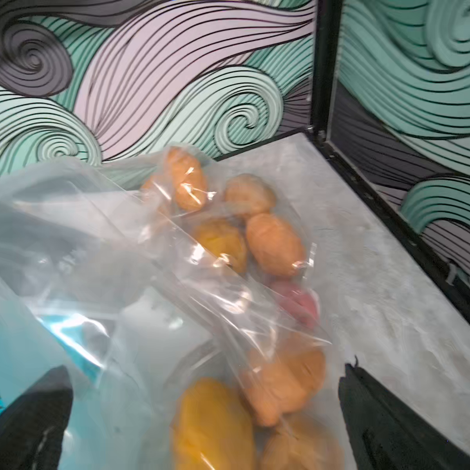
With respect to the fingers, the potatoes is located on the right.
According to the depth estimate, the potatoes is 306 millimeters from the camera.
